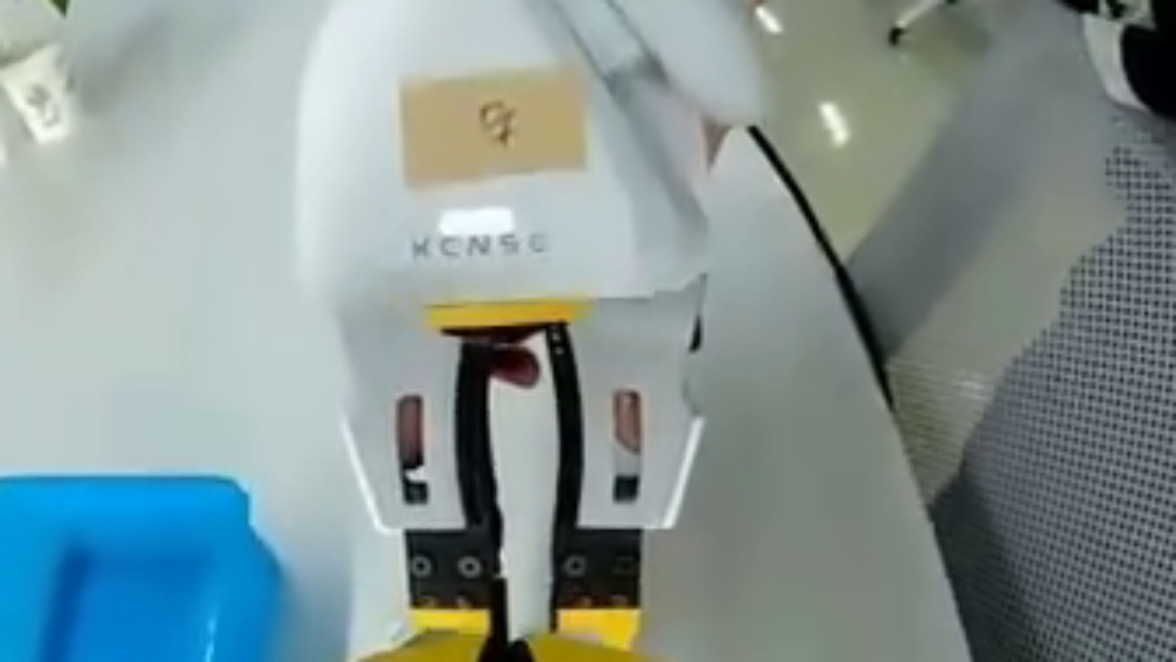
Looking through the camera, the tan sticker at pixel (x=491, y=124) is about ten centimetres away.
